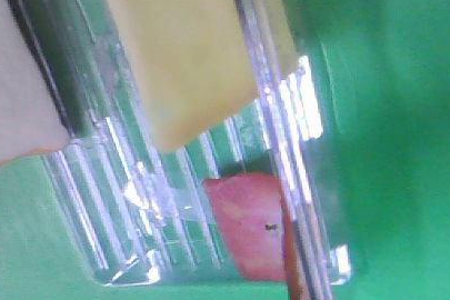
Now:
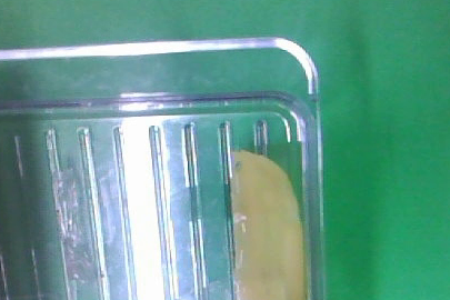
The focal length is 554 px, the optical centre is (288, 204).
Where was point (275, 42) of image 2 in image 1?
out of view
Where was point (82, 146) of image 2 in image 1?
out of view
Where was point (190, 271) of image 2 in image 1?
out of view
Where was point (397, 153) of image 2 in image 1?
out of view
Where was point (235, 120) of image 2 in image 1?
out of view
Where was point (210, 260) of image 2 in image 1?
out of view
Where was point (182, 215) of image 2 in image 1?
out of view
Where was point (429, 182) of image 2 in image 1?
out of view
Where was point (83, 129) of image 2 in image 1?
out of view
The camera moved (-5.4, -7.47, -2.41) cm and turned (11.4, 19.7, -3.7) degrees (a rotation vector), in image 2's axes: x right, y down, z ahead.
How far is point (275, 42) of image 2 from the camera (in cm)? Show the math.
Same point in image 1: out of view, so can't triangulate
Depth ≈ 16.7 cm
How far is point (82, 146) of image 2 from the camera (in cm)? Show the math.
Same point in image 1: out of view, so can't triangulate
Depth ≈ 17.7 cm
